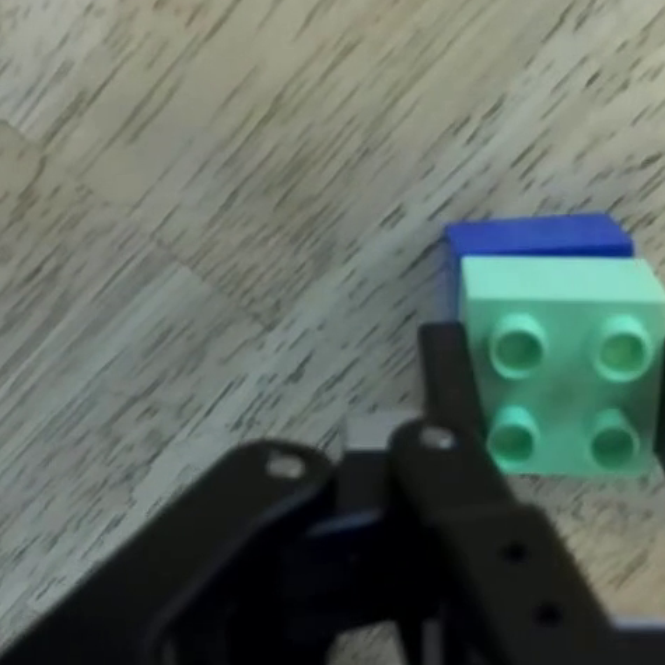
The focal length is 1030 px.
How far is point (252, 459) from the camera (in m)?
0.119
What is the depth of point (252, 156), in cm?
18.6
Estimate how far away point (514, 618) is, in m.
0.088
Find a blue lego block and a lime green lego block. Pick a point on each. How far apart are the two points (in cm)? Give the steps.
Blue lego block: pixel (539, 235), depth ≈ 18.4 cm
Lime green lego block: pixel (576, 392), depth ≈ 16.2 cm
Difference in the image plane ≈ 2.6 cm
Depth difference = 18.4 − 16.2 = 2.2 cm
Distance = √(difference in the image plane² + depth difference²) = √(2.6² + 2.2²) = 3.4 cm
